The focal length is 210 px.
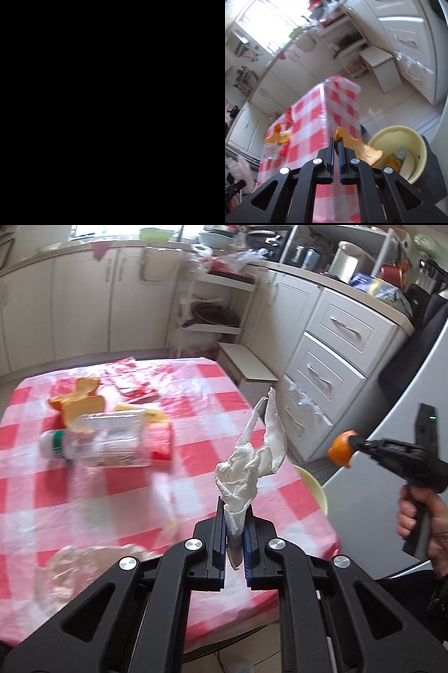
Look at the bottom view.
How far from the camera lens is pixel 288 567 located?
0.209 feet

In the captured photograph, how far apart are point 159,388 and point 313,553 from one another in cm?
37.9

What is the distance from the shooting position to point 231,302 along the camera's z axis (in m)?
1.120

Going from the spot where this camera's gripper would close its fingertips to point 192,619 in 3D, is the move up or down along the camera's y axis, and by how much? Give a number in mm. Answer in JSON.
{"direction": "down", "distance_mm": 134}

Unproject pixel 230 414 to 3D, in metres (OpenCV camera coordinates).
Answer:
(0.011, -0.063, 0.387)

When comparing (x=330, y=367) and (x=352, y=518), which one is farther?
(x=330, y=367)

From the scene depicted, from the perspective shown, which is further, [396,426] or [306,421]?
[306,421]

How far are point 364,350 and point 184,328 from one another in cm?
81.8

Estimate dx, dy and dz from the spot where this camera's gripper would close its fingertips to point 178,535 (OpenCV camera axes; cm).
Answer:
(-5.5, 6.2, 9.1)

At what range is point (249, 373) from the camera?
35.19 inches

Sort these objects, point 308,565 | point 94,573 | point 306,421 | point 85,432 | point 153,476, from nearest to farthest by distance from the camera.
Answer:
point 308,565
point 94,573
point 85,432
point 153,476
point 306,421

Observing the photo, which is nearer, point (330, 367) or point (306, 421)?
point (330, 367)

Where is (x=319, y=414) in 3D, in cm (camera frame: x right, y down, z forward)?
(37.2, -13.4, 76.9)

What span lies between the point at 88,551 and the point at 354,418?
912 millimetres

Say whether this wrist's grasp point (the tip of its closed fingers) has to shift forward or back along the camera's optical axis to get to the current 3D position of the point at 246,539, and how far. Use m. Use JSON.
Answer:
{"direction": "back", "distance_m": 0.046}

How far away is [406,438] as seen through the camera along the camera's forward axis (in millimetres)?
371

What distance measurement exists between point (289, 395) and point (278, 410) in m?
0.105

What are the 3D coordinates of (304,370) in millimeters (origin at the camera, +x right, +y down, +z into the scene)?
(332, -325, 794)

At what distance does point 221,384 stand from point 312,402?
1.653ft

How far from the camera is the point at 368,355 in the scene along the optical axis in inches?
20.72

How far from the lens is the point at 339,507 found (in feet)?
1.953

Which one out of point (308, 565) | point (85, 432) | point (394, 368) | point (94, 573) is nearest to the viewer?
point (308, 565)

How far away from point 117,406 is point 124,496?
156mm

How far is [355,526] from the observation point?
1.794ft

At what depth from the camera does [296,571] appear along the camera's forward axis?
6.1cm

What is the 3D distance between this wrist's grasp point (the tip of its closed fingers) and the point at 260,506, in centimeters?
15.4

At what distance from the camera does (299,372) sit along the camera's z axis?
0.822m
